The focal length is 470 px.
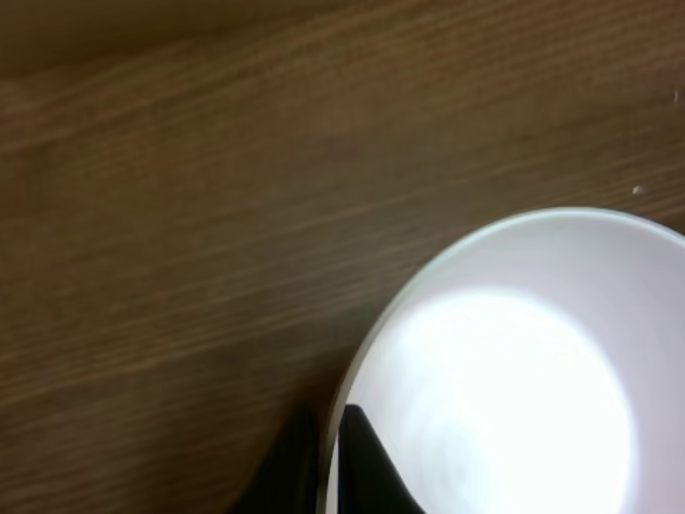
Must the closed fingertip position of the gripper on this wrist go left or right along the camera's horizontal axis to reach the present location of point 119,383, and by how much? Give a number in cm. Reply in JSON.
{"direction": "left", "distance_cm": 8.9}

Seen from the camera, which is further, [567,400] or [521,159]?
[521,159]

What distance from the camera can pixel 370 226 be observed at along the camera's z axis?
0.214 metres

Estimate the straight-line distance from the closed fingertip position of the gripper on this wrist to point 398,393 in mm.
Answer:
39

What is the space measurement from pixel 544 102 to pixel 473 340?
163mm

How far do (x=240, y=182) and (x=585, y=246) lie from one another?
0.153 meters

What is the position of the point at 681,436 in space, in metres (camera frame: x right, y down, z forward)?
(0.092, 0.049, 0.126)

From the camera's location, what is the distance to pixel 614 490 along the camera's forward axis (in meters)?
0.130

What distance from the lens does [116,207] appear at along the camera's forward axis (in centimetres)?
21.4

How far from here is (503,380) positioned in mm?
134

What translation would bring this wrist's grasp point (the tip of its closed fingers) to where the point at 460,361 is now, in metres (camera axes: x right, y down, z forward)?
(0.036, -0.005, 0.036)

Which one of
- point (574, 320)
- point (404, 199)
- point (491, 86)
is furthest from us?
point (491, 86)

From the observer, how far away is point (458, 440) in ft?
0.440

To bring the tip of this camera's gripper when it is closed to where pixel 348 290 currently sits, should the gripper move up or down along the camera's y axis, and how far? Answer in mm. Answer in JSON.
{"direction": "up", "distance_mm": 19}

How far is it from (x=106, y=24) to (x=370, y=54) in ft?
0.447

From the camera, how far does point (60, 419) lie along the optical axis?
183 mm

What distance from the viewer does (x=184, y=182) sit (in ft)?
0.717

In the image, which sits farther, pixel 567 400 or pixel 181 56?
pixel 181 56

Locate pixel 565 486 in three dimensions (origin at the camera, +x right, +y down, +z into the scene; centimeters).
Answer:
(6.4, 6.6, 13.3)

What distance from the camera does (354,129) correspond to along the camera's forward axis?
23.0 centimetres

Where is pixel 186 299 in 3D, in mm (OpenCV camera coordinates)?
(-68, 18, 200)

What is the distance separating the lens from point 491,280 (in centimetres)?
12.8

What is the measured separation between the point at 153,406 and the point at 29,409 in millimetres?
51

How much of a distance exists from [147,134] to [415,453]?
19.0 cm

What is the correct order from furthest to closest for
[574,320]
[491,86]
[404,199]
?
[491,86], [404,199], [574,320]

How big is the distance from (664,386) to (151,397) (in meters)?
0.178

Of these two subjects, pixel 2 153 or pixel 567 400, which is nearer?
pixel 567 400
